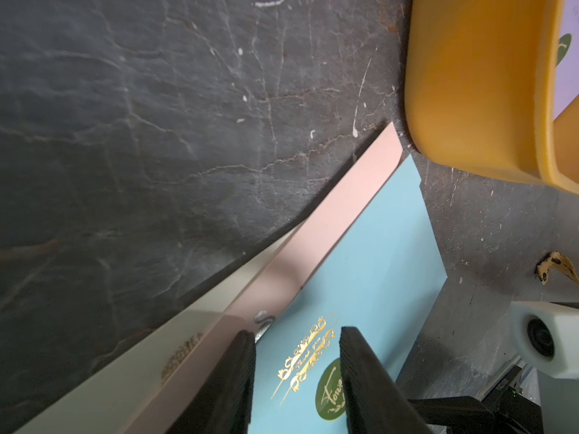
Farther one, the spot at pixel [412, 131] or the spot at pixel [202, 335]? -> the spot at pixel [412, 131]
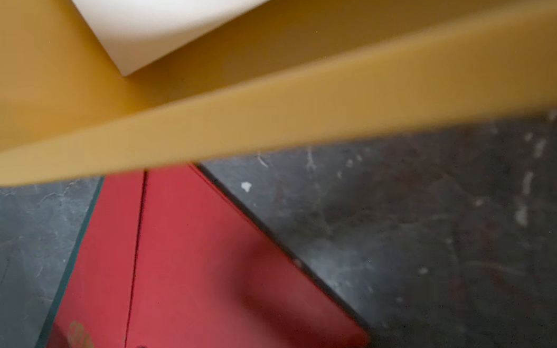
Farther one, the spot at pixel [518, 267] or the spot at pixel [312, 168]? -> the spot at pixel [312, 168]
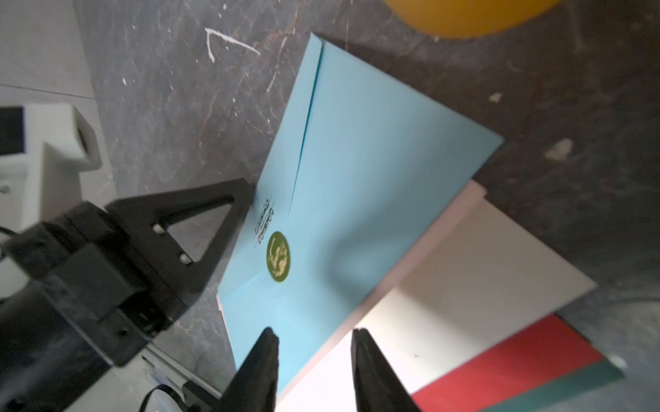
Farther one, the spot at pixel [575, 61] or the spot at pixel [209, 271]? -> the spot at pixel [209, 271]
